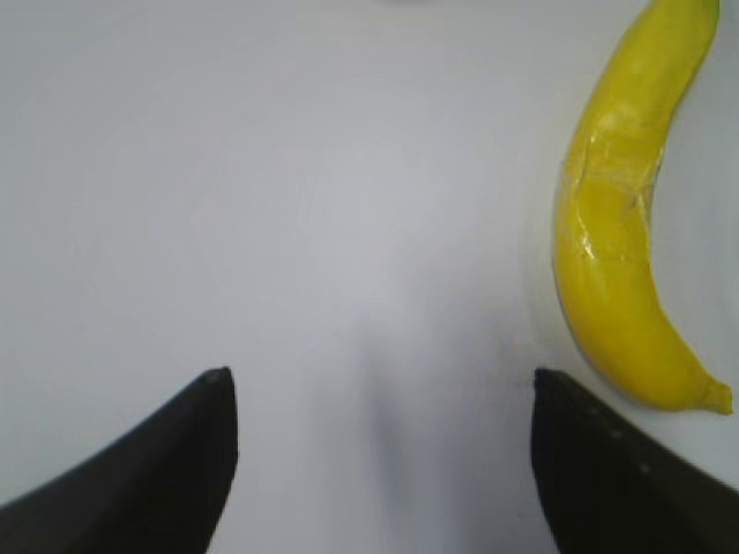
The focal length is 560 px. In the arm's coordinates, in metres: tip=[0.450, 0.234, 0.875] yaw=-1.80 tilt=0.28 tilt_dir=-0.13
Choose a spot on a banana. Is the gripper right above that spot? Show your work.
Banana: at (619, 323)
Spot straight below the gripper: (386, 322)
Gap right in the picture ≈ 0.080 m
Gap up in the picture ≈ 0.006 m
Picture right, in the arm's axes = (cos(yaw), sin(yaw)) = (cos(-1.80), sin(-1.80)) = (-0.227, -0.974)
Picture up, in the arm's axes = (-sin(yaw), cos(yaw)) = (0.974, -0.227)
Move = gap right × picture right + gap up × picture up = 0.080 × (-0.227, -0.974) + 0.006 × (0.974, -0.227) = (-0.012, -0.079) m
Target = tip + move = (0.450, 0.234) + (-0.012, -0.079) = (0.438, 0.155) m
Distance to move = √((-0.012)² + (-0.079)²) = 0.080 m
Lined up (within 0.02 m)? 0.080 ≥ 0.02, so no
